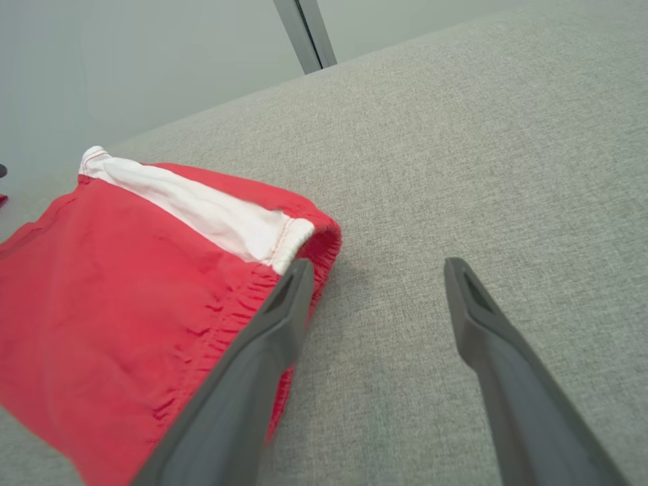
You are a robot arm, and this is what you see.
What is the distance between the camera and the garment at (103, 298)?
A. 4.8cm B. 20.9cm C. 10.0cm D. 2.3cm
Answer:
B
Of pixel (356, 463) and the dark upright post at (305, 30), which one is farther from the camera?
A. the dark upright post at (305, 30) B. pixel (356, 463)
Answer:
A
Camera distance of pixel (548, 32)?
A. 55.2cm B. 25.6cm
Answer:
B
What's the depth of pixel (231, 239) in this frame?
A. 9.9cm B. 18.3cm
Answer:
B
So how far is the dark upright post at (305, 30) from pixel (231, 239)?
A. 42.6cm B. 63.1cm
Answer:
B
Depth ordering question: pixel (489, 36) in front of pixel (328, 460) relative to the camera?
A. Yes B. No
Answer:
B
